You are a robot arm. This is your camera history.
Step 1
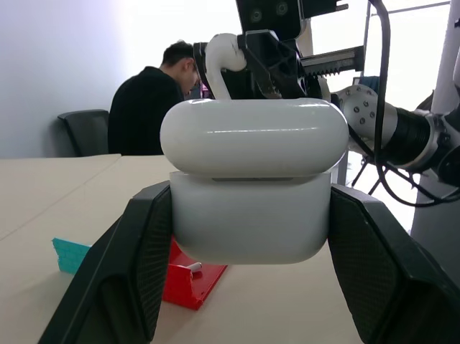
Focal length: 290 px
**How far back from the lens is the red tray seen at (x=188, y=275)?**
The picture puts the red tray seen at (x=188, y=275) at a depth of 10.0 inches.

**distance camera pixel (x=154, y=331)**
The picture puts pixel (x=154, y=331) at a depth of 2.8 inches.

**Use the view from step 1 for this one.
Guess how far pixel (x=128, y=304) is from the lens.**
Pixel (x=128, y=304) is at a depth of 2.4 inches.

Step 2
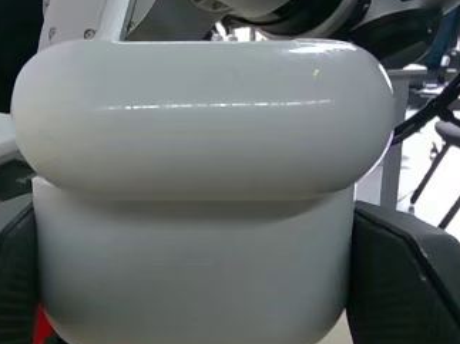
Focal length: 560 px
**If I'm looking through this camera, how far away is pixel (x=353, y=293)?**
In this image, the depth of pixel (x=353, y=293) is roughly 3.6 inches.

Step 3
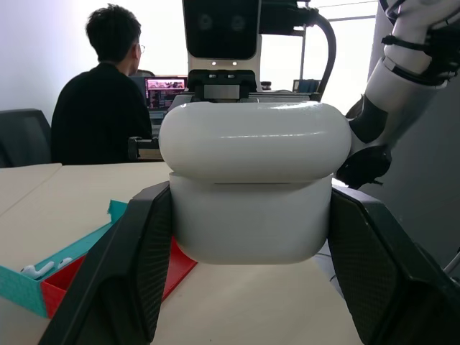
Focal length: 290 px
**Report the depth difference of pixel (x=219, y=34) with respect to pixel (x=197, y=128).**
How much farther pixel (x=219, y=34) is than pixel (x=197, y=128) from the camera: 3.4 inches.

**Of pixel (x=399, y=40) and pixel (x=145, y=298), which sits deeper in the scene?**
Of pixel (x=399, y=40) and pixel (x=145, y=298), the one sitting further away is pixel (x=399, y=40).

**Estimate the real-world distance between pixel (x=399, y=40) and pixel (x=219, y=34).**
Measured in 3D, the distance from pixel (x=399, y=40) to pixel (x=219, y=34) is 8.2 inches.

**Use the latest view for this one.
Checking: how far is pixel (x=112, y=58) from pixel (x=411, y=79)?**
The 3D distance between pixel (x=112, y=58) and pixel (x=411, y=79) comes to 37.9 inches.

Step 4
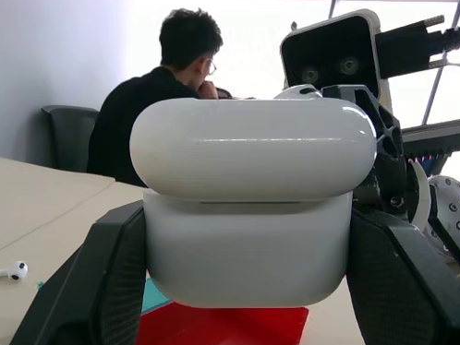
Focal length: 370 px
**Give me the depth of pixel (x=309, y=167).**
Pixel (x=309, y=167) appears at a camera distance of 3.1 inches.

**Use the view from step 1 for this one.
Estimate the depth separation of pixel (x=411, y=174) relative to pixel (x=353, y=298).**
The depth gap between pixel (x=353, y=298) and the farther pixel (x=411, y=174) is 9.9 inches.

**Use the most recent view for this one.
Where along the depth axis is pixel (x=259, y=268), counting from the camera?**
From the lens, pixel (x=259, y=268) is about 3.4 inches away.

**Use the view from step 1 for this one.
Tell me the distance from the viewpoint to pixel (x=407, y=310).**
The depth at pixel (x=407, y=310) is 2.4 inches.

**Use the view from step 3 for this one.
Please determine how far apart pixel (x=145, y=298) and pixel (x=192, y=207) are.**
The direct distance between pixel (x=145, y=298) and pixel (x=192, y=207) works out to 1.1 inches.

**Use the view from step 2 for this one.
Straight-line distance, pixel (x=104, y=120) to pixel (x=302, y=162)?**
distance from pixel (x=104, y=120) to pixel (x=302, y=162) is roughly 1.0 inches

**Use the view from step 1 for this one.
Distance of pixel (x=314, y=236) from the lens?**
The estimated depth of pixel (x=314, y=236) from the camera is 3.3 inches.

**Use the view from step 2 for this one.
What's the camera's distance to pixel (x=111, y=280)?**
In camera coordinates, pixel (x=111, y=280) has a depth of 3.2 inches.

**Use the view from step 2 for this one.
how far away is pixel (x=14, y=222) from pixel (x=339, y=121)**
The Euclidean distance from pixel (x=339, y=121) to pixel (x=14, y=222) measures 1.9 inches.

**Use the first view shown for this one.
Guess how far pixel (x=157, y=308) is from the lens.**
Measured from the camera, pixel (x=157, y=308) is 2.9 inches away.

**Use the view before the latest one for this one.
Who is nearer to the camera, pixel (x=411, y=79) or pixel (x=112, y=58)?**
From the camera's viewpoint, the closer of pixel (x=411, y=79) and pixel (x=112, y=58) is pixel (x=411, y=79).

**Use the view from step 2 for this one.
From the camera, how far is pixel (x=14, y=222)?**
From the lens, pixel (x=14, y=222) is about 3.0 inches away.

